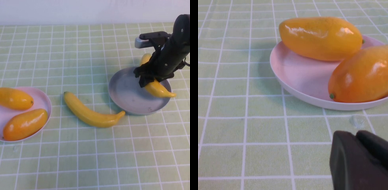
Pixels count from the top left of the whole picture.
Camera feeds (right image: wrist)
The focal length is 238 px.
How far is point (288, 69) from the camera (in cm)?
36.1
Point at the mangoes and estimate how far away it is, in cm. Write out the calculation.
Position in the image: (320, 38)
Endpoints: (281, 39), (362, 39)
Apparent size = 362 - 281 = 81 px
True size ≈ 11.5 cm
Distance = focal length * true size / apparent size = 238 * 11.5 / 81 = 33.8 cm
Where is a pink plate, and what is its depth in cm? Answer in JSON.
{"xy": [301, 79], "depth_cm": 34.3}
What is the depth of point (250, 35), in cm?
45.1
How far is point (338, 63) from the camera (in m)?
0.367
